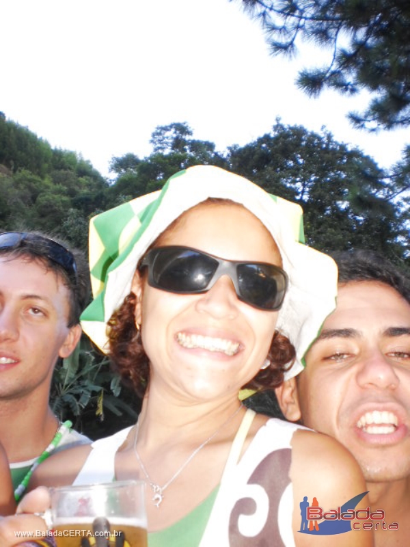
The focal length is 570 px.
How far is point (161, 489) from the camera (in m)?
0.61
